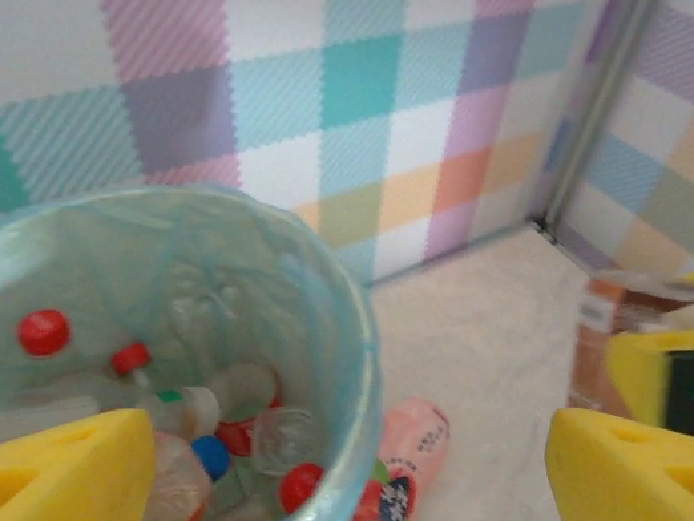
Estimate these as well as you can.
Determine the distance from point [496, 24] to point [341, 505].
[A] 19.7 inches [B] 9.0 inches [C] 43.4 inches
A

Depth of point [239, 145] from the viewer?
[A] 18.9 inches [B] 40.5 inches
A

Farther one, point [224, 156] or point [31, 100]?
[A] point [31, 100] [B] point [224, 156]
B

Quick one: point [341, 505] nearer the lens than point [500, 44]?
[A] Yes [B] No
A

